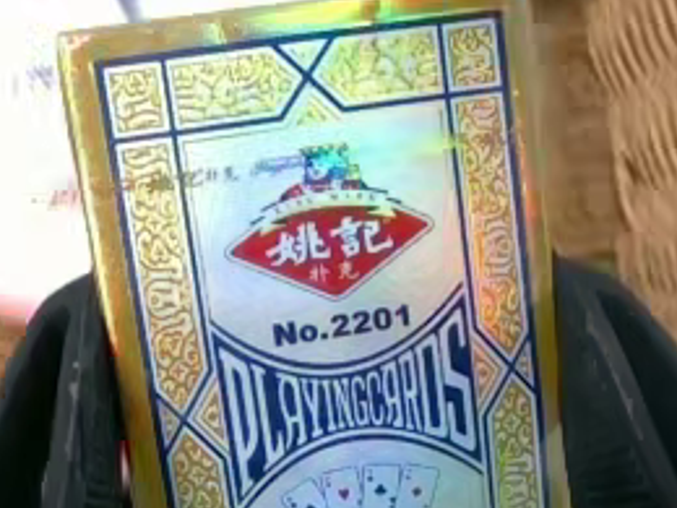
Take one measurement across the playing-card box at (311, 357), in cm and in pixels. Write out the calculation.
True span ≈ 5.9 cm
Edge pixels: (120, 383), (554, 325)
Span in the image = √((554 - 120)² + (383 - 325)²) = 438 px
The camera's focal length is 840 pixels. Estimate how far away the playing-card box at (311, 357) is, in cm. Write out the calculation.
Distance = focal length × true span / span in the image = 840 × 5.9 / 438 = 11.3 cm
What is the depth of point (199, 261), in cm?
10.9
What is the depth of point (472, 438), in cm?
11.5
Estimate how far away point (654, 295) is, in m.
0.219
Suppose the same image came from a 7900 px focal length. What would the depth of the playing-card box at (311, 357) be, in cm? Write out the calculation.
Distance = focal length × true span / span in the image = 7900 × 5.9 / 438 = 106.4 cm
